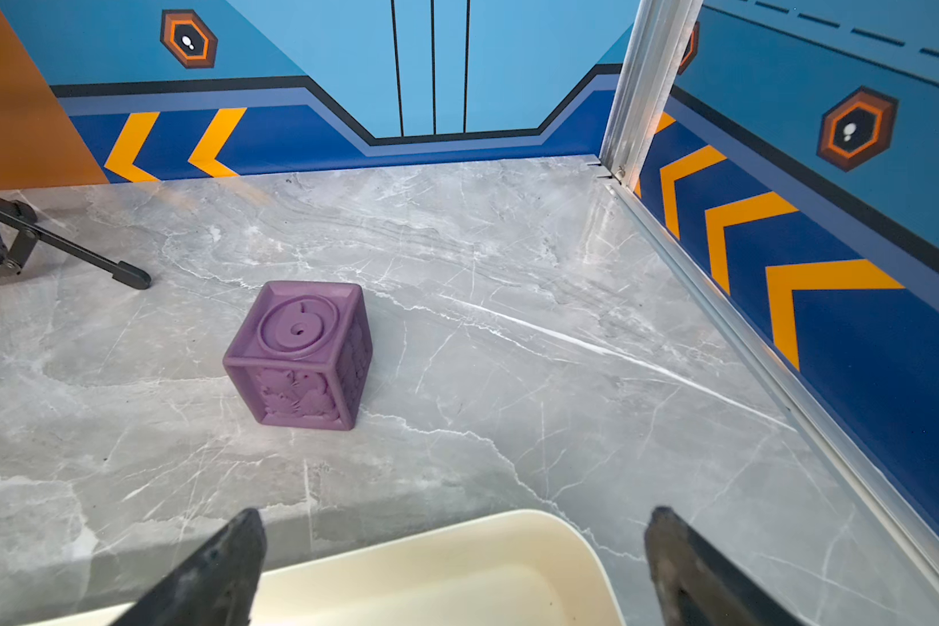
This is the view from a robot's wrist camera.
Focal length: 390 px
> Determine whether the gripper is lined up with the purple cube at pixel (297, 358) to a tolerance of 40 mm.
no
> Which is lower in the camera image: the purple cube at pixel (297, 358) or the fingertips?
the fingertips
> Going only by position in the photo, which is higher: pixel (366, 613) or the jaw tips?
the jaw tips
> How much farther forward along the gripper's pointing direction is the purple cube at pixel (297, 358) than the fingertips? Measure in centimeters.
9.3 cm
